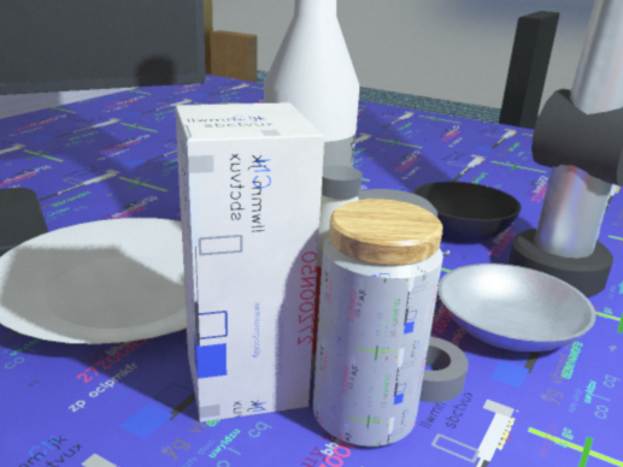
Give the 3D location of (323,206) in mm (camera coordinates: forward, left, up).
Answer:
(425, -8, 18)

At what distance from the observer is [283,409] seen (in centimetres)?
42.6

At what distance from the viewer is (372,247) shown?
1.111 ft

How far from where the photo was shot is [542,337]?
0.520 metres

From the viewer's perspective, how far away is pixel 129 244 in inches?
24.74

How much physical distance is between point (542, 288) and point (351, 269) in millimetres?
286

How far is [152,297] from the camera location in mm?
547

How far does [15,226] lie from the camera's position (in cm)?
65.2

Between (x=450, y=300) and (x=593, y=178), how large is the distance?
0.165 metres

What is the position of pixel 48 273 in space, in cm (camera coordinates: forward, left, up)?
(57.1, 24.1, -3.7)

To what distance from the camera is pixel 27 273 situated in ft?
1.831

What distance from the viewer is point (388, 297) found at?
1.138 feet

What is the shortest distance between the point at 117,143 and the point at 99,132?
6.9cm
